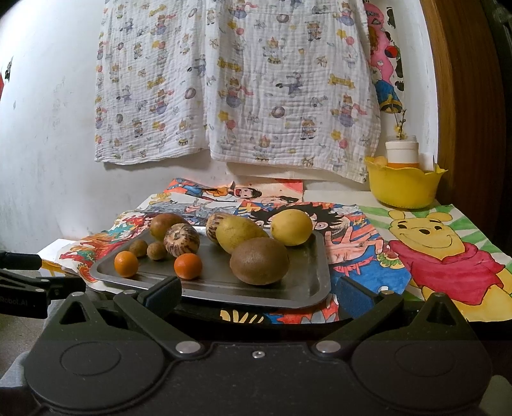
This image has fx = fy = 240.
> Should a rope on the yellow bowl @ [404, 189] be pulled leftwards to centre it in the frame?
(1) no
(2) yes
2
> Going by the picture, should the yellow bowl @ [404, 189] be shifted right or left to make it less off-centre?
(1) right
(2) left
2
